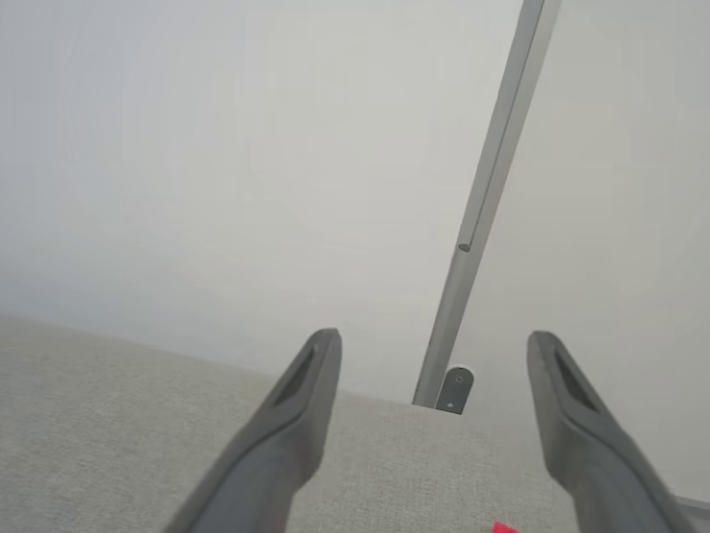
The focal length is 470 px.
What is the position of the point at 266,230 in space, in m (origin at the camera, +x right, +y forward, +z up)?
(-0.105, 0.596, 0.043)

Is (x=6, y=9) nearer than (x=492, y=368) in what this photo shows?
Yes

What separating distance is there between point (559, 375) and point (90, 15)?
0.601 m

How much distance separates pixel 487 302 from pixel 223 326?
0.361 m

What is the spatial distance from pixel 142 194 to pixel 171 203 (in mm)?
35

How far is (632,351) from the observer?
2.097 ft

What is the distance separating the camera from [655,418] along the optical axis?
26.93 inches

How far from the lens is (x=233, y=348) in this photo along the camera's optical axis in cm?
68.1

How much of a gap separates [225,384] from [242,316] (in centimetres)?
22.8

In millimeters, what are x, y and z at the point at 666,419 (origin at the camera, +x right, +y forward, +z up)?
(489, 680, -244)

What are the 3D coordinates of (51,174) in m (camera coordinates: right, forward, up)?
(-0.360, 0.613, 0.110)

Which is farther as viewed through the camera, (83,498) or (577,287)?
(577,287)

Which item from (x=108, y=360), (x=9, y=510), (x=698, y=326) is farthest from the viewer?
(x=698, y=326)

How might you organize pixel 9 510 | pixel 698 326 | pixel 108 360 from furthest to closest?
pixel 698 326 > pixel 108 360 > pixel 9 510

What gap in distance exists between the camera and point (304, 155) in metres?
0.545

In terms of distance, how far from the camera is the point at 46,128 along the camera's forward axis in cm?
58.7

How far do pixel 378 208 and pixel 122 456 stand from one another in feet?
1.130

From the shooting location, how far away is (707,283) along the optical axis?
573mm

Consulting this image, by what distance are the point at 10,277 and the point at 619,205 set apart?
80.3 centimetres

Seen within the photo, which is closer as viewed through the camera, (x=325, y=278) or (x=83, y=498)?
(x=83, y=498)

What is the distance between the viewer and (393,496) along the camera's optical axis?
0.350 metres

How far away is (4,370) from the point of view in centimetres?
40.9

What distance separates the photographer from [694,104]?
484mm
